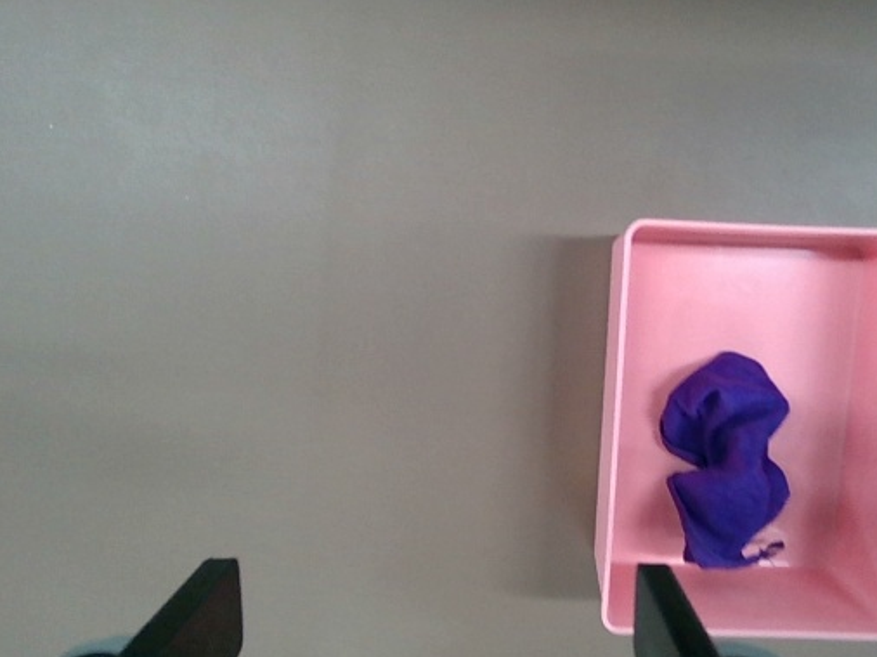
> Compared with the jaws, is the deep purple cloth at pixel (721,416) on the left or the right?
right
> How deep is the deep purple cloth relative to the fingertips, in the gripper's pointing direction (inches)?
15.3 inches
